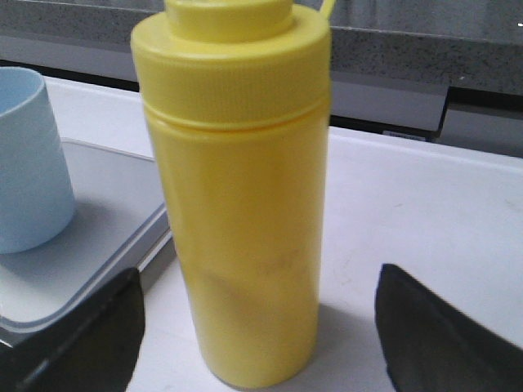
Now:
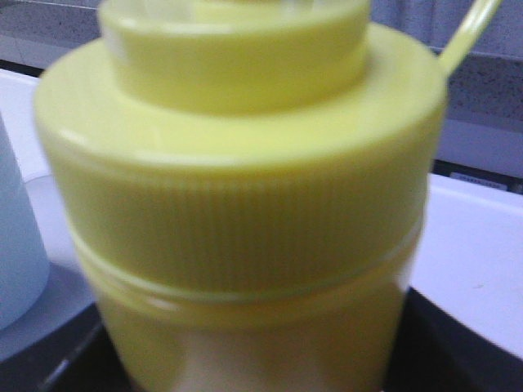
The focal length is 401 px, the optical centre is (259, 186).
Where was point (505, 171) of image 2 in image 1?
[423, 126]
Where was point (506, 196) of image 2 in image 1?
[424, 145]
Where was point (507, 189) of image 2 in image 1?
[426, 140]
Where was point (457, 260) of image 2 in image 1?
[384, 190]
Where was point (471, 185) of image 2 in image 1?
[397, 139]
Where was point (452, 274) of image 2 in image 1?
[380, 199]
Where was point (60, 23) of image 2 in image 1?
[42, 21]
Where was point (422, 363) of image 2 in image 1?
on the gripper
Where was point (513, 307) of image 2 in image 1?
[422, 216]
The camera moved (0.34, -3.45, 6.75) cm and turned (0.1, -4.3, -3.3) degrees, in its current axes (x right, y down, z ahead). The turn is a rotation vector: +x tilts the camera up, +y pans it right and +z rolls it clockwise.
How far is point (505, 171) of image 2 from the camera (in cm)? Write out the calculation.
In image 1: (423, 126)
Lens distortion: small
With the camera's turn undone = (423, 126) rotated by (-0.1, 4.3, 3.3) degrees = (463, 135)
Shift in x = 463 - 505 = -42 px
Pixels from centre = 463 - 259 = 204 px
Depth = (focal length · move right - pixels from centre · move ahead) / shift = (401 · 0.34 - 204 · 6.75) / (-42) = (136.34 - 1377) / (-42) = -1240.66 / (-42) = 29.5 cm
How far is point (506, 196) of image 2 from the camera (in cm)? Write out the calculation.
In image 1: (424, 145)
Lens distortion: small
With the camera's turn undone = (424, 145) rotated by (-0.1, 4.3, 3.3) degrees = (463, 155)
Shift in x = 463 - 506 = -43 px
Pixels from centre = 463 - 259 = 204 px
Depth = (focal length · move right - pixels from centre · move ahead) / shift = (401 · 0.34 - 204 · 6.75) / (-43) = (136.34 - 1377) / (-43) = -1240.66 / (-43) = 28.9 cm
